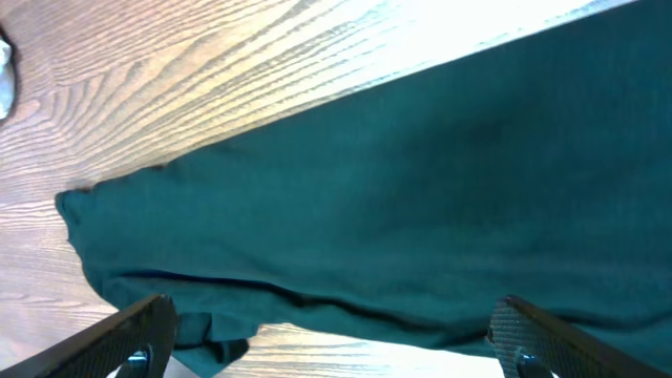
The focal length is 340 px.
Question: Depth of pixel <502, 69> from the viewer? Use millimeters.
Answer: 197 mm

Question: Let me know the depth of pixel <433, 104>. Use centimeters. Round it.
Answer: 22 cm

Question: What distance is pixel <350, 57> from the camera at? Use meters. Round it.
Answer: 0.23 m

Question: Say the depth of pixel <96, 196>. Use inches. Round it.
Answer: 15 in

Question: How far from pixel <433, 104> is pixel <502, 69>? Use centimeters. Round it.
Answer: 4 cm

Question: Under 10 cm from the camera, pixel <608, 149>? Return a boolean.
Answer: false

